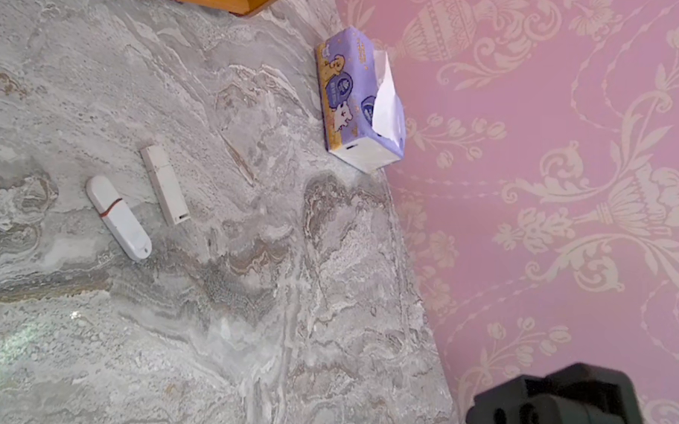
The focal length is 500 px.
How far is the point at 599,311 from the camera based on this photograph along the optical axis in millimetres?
703

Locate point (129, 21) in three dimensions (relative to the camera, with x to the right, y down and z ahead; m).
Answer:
(-0.161, -0.136, 0.354)

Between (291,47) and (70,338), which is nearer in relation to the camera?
(70,338)

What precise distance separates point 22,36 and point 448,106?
0.582 meters

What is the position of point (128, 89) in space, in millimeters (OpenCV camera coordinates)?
(-153, -83, 338)

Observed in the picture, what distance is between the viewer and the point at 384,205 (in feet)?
2.256

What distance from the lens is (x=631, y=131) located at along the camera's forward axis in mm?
663

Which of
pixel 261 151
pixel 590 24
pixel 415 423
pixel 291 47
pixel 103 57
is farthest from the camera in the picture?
pixel 590 24

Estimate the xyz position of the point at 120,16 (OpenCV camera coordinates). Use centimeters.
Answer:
(-16.4, -13.6, 34.6)

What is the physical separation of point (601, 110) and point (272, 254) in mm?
460

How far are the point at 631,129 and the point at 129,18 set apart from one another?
1.915 ft

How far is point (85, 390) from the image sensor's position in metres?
0.261

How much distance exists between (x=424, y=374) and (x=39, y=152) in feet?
1.749

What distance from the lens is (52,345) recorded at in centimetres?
24.9

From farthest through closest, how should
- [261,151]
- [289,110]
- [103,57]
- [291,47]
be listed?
[291,47], [289,110], [261,151], [103,57]

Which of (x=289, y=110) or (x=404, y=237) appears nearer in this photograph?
(x=289, y=110)

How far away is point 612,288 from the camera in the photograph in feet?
2.277

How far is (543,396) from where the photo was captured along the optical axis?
15.0 cm

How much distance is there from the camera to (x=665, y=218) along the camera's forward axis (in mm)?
660

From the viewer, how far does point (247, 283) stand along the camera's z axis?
1.328 ft

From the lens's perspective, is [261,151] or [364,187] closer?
[261,151]

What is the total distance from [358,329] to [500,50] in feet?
1.321

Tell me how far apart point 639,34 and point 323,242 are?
0.437 m
